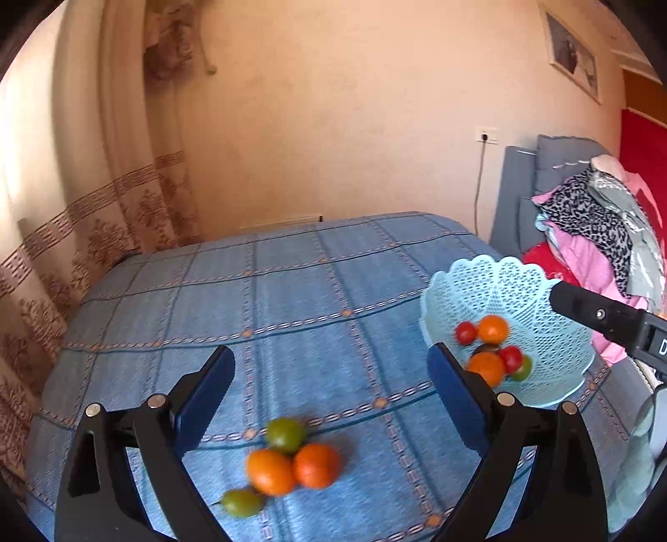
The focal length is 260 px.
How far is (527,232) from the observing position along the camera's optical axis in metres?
1.156

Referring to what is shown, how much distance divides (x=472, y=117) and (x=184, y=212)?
152.0 centimetres

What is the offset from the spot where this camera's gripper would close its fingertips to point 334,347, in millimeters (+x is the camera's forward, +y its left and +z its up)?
(151, -4, -47)

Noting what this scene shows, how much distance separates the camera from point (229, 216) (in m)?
1.114

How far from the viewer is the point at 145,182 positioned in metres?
0.587

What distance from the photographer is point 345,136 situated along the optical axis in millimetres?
1020

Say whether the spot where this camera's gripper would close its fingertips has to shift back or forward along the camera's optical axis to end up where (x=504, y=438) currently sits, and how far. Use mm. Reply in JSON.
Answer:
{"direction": "back", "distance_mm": 83}

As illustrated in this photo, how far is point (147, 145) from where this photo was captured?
21.44 inches

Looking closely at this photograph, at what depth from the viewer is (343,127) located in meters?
0.992

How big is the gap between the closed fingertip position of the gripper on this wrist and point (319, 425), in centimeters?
12.8

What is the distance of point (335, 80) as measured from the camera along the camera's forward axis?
0.861 meters

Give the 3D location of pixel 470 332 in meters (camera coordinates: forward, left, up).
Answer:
(0.253, -0.157, -0.064)

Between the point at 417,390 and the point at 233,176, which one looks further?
the point at 233,176

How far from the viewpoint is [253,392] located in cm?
23.4

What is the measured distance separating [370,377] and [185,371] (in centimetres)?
20.7

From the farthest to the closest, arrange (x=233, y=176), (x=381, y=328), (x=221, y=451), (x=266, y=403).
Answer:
1. (x=233, y=176)
2. (x=381, y=328)
3. (x=266, y=403)
4. (x=221, y=451)

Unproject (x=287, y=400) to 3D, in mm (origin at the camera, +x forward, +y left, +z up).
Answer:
(227, 43, -122)

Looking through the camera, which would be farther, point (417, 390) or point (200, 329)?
point (200, 329)

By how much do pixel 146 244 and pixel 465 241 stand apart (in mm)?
866

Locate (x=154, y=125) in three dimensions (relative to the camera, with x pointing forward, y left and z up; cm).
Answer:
(72.0, 71.1, 60.8)

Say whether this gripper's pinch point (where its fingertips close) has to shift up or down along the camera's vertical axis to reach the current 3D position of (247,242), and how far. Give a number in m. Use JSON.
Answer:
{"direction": "up", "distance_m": 0.104}

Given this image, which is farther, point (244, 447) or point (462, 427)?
point (244, 447)

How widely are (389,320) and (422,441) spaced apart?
15.5 centimetres

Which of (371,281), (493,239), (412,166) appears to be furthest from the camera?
(493,239)

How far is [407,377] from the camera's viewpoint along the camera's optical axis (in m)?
0.242

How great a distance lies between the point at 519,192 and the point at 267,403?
165.1 centimetres

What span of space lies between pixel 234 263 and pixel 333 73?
3.126ft
